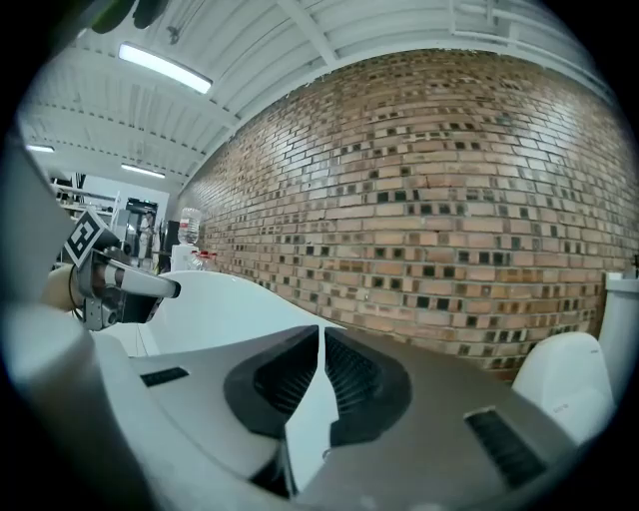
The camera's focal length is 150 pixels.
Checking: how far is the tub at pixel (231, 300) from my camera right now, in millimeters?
approximately 831 mm
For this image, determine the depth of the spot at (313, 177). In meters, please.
approximately 0.802 m
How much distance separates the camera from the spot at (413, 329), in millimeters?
approximately 499 mm
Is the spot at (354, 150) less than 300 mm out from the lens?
no
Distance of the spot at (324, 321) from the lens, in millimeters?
approximately 662 mm
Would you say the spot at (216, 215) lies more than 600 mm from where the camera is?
yes
